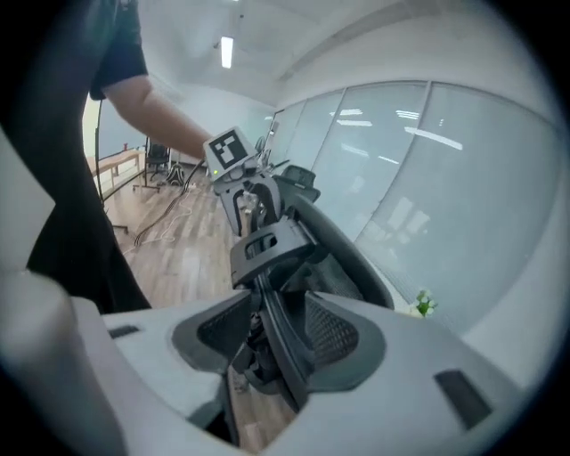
Query: Which has the larger distance to the camera, the spot at pixel (162, 248) or the spot at pixel (236, 178)?
Result: The spot at pixel (162, 248)
Query: In terms of depth, which comes first from the camera: the spot at pixel (166, 296) or the spot at pixel (159, 244)?
Result: The spot at pixel (166, 296)
Query: In the actual world, the spot at pixel (159, 244) is how far from the spot at pixel (162, 248)?
Result: 3.3 in
Query: Say the depth of the spot at pixel (239, 144).
Result: 8.7 in
Query: Hey, which is nearer the camera, the spot at pixel (208, 184) or the spot at pixel (221, 179)?
Result: The spot at pixel (221, 179)
